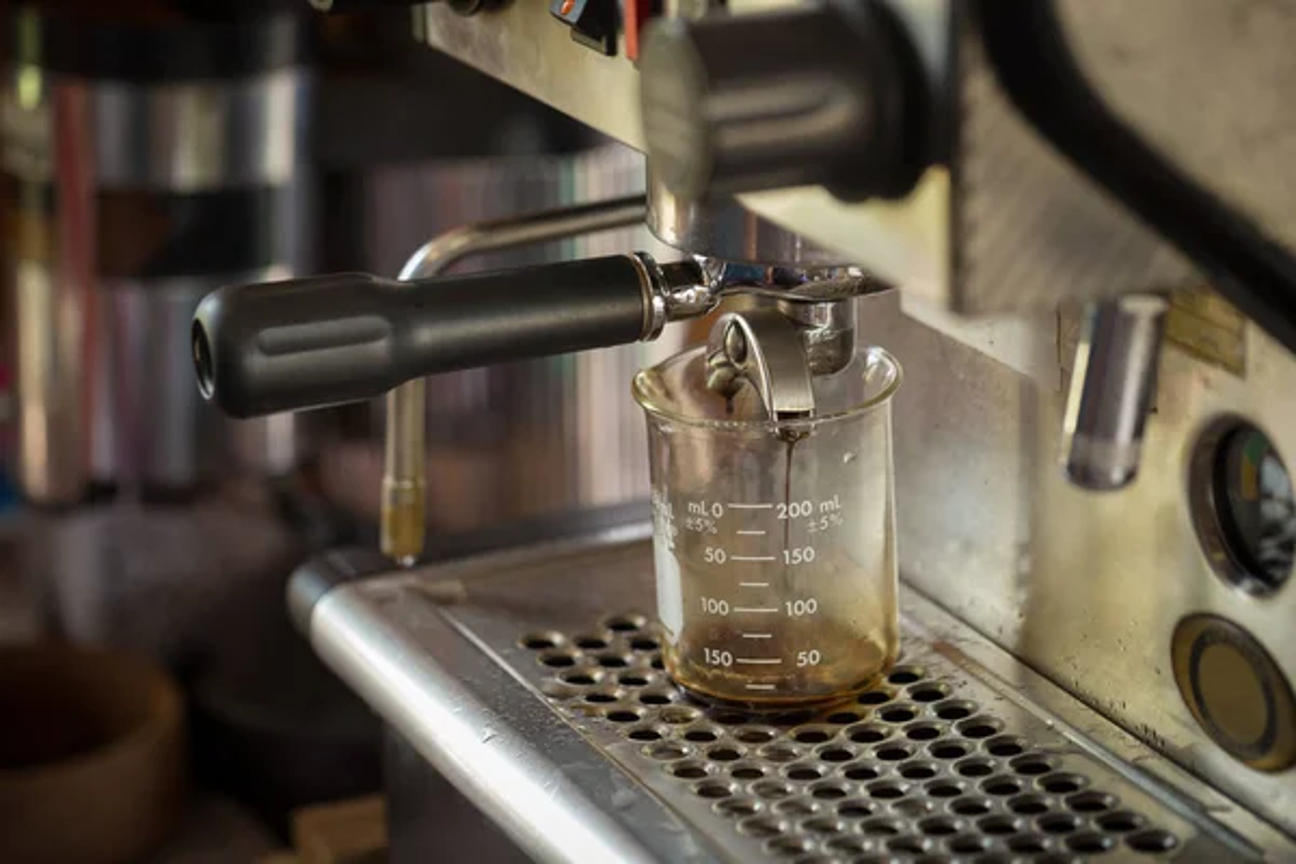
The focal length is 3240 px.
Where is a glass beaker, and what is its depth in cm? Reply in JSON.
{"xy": [774, 534], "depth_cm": 91.2}
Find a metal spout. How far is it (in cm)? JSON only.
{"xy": [1113, 392], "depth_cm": 77.7}
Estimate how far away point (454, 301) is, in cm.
84.7
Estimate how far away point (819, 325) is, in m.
0.894
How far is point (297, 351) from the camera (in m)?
0.827
